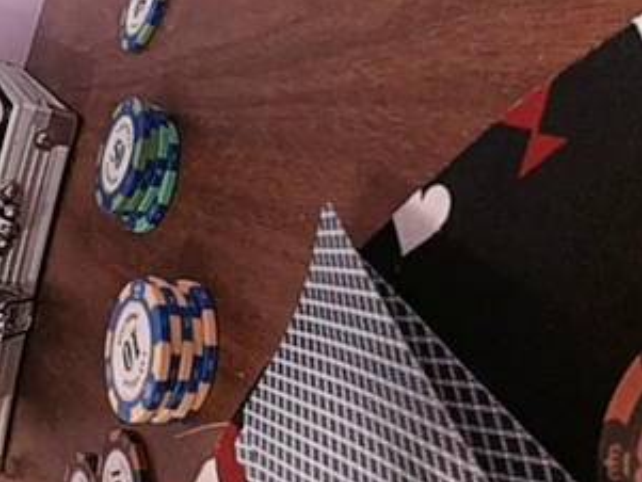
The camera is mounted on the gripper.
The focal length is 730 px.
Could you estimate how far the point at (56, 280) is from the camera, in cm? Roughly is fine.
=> around 32 cm
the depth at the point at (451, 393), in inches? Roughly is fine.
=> around 5 in
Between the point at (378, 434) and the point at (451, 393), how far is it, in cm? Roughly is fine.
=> around 2 cm
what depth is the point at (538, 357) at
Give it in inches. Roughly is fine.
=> around 4 in
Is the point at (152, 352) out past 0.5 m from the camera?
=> no
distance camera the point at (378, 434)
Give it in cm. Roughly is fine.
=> around 13 cm
